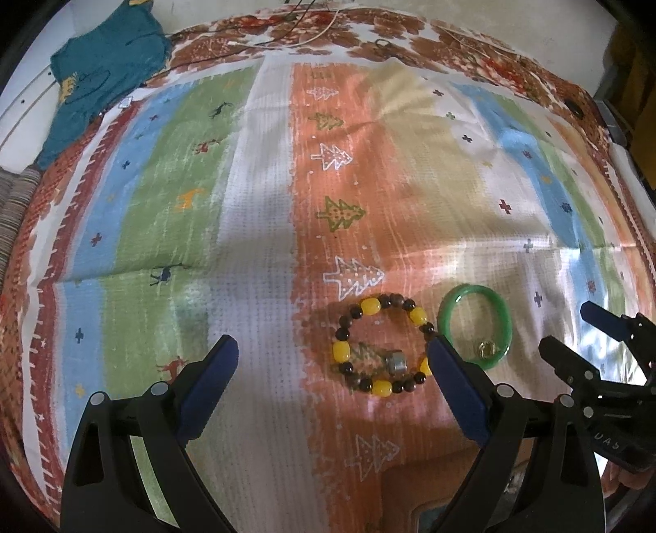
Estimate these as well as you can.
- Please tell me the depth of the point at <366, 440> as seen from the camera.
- 5.7 inches
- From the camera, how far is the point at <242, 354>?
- 6.2 inches
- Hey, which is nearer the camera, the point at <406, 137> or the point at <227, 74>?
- the point at <406, 137>
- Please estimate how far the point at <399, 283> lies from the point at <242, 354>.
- 4.9 inches
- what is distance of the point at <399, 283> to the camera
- 7.3 inches
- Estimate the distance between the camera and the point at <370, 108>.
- 11.0 inches
